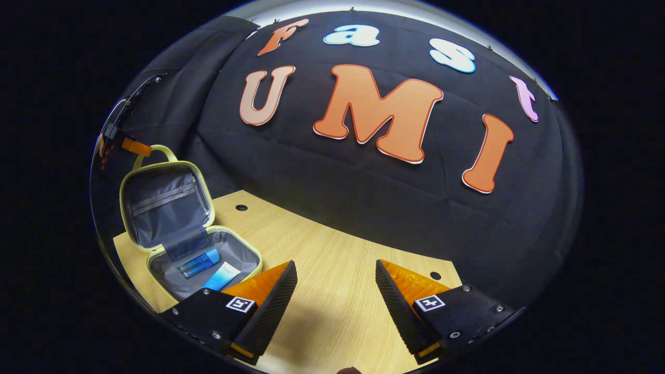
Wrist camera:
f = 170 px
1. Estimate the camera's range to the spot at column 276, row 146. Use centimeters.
Approx. 61.0 cm.
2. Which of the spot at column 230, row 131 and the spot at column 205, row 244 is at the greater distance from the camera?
The spot at column 230, row 131.
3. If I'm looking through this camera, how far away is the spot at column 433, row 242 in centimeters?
Approx. 56.4 cm.
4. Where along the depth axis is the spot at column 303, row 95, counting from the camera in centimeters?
Approx. 50.7 cm.
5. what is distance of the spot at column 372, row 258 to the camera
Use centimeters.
Approx. 55.9 cm.
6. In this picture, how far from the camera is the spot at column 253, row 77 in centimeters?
Approx. 53.9 cm.
